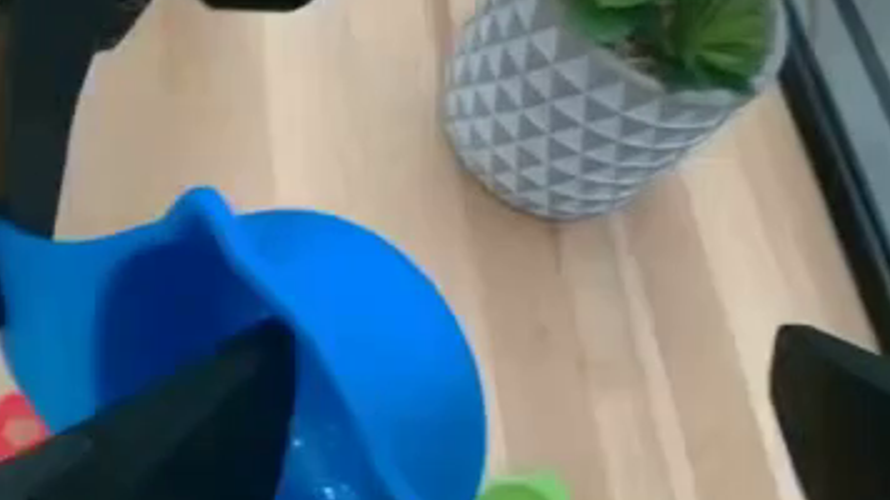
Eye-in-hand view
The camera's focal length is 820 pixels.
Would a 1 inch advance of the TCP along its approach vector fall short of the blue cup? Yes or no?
no
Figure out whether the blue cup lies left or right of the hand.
left
